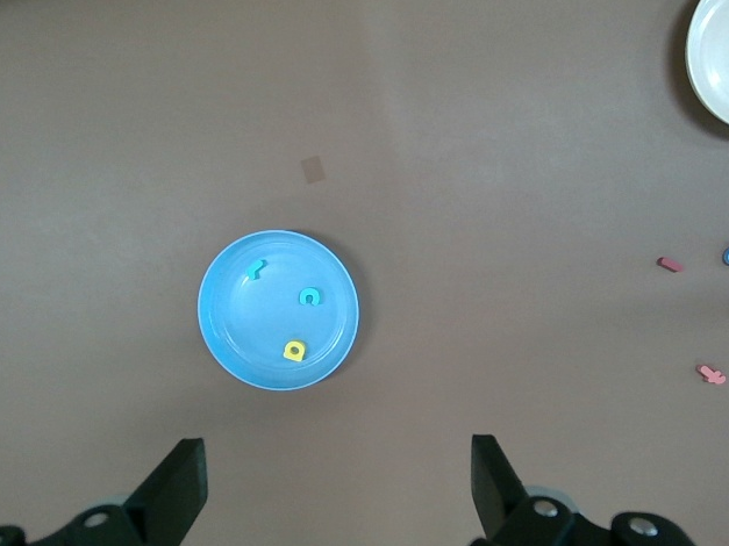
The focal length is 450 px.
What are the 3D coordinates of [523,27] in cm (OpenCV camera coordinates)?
(18.4, -28.4, 51.6)

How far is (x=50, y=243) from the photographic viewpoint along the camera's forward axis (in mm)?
578

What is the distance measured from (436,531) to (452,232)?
0.395 metres

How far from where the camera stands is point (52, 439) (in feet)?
1.995

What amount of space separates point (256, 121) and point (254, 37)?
0.097 m

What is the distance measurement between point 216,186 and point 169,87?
0.131 metres

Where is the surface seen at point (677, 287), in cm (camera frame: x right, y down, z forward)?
(38.0, 1.8, 53.8)

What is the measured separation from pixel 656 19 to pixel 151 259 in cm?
66.4

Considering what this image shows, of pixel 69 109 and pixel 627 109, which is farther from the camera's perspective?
pixel 69 109

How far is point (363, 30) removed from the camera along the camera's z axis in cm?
52.7

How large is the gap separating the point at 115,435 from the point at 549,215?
629 mm

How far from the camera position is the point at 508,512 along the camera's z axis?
0.364 feet

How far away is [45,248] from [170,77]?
271mm

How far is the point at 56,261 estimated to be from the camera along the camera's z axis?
0.580 m

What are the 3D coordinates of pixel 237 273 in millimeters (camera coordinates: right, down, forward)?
(-157, 1, 561)

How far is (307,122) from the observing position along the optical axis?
0.542 m

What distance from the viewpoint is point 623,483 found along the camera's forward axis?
569 millimetres

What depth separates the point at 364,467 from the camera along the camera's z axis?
587 millimetres

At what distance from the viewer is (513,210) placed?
21.26 inches

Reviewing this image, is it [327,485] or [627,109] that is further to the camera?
[327,485]
